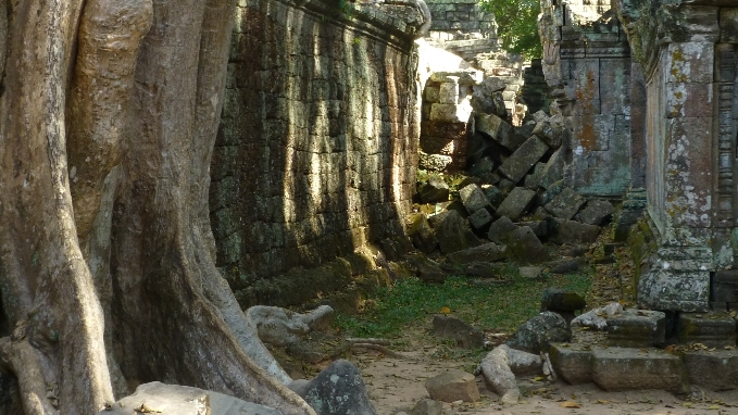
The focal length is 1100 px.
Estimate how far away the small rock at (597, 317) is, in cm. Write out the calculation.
Edges: (572, 326), (622, 305)
Real size ≈ 31.1 cm
Size in pixels = sqrt((622 - 572)^2 + (326 - 305)^2) = 54 px
Depth = focal length * real size / size in pixels = 1100 * 31.1 / 54 = 633.5 cm
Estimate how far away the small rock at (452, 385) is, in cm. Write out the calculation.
Edges: (425, 386), (477, 385)
Real size ≈ 25.8 cm
Size in pixels = sqrt((477 - 425)^2 + (386 - 385)^2) = 52 px
Depth = focal length * real size / size in pixels = 1100 * 25.8 / 52 = 545.8 cm
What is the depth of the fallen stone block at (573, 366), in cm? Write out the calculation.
Edges: (549, 357), (592, 357)
Real size ≈ 22.0 cm
Size in pixels = 592 - 549 = 43 px
Depth = focal length * real size / size in pixels = 1100 * 22.0 / 43 = 562.8 cm
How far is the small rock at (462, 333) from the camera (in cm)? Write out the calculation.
Edges: (433, 321), (483, 343)
Real size ≈ 34.9 cm
Size in pixels = sqrt((483 - 433)^2 + (343 - 321)^2) = 55 px
Depth = focal length * real size / size in pixels = 1100 * 34.9 / 55 = 698.0 cm
